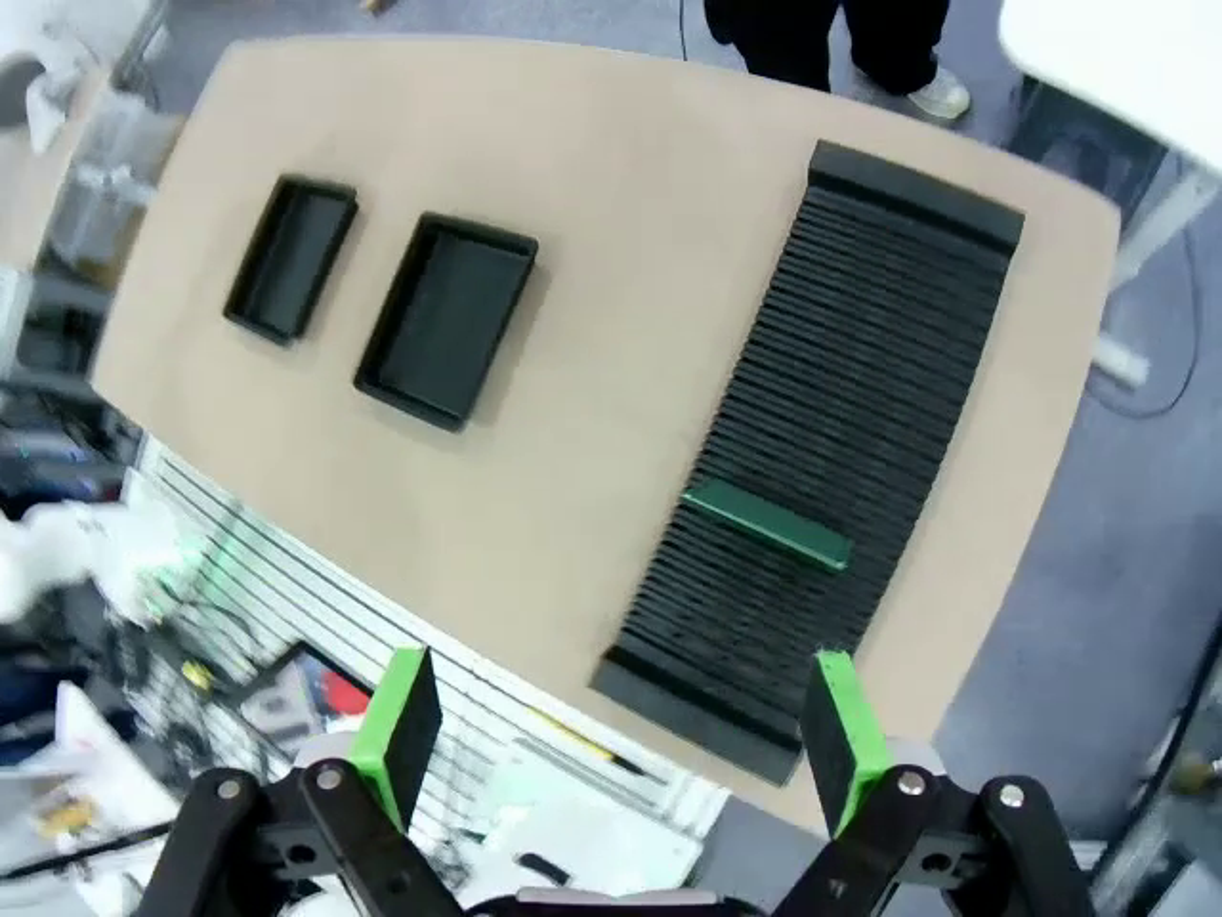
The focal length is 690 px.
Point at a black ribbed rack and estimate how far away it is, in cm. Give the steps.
Pixel: (837, 415)
Edges: (715, 420), (921, 507)
Size in the image = sqrt((921 - 715)^2 + (507 - 420)^2) = 224 px
True size ≈ 17.5 cm
Distance from the camera = focal length * true size / size in the image = 690 * 17.5 / 224 = 53.9 cm
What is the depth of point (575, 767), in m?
0.722
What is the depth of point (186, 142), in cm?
81.7
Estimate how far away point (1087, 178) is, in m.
1.146
